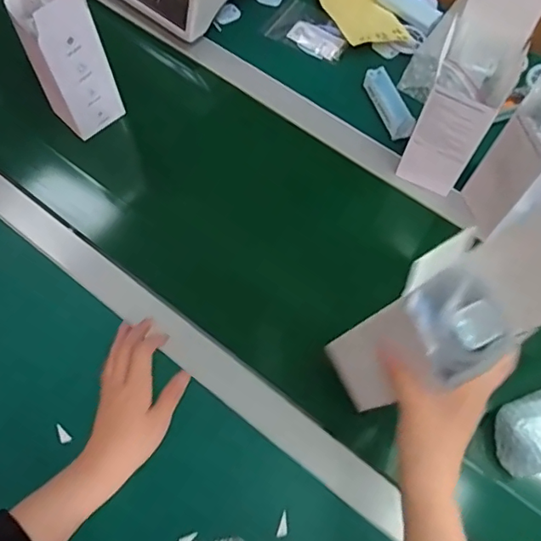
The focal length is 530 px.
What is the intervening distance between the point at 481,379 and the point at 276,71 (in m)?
0.577

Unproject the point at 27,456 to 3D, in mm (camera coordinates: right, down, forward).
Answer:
(-243, 186, 526)

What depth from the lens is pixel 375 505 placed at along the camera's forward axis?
1.779ft

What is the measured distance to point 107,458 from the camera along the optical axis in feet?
1.407

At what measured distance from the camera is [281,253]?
4.257 feet

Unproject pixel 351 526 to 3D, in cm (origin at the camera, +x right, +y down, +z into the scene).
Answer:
(8.2, 25.9, 53.2)

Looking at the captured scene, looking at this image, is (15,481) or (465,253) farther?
(15,481)

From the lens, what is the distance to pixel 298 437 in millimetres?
584

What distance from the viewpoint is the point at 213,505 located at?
0.554 meters

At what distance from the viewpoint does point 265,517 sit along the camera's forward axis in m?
0.549

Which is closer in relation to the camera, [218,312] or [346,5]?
[346,5]

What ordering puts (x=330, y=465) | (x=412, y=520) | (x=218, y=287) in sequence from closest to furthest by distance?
(x=412, y=520) < (x=330, y=465) < (x=218, y=287)

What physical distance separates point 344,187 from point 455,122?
68.2 cm

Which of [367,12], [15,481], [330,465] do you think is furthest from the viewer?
[367,12]

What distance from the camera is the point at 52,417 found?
1.783ft

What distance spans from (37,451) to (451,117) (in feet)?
1.810

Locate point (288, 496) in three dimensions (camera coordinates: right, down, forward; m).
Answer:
(0.019, 0.240, 0.558)

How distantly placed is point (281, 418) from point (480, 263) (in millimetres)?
300

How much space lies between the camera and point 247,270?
4.282 ft

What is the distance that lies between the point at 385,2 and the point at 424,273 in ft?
1.959

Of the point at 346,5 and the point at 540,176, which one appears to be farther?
the point at 346,5

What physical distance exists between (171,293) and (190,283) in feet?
0.171

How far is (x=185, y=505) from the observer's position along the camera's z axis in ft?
1.806
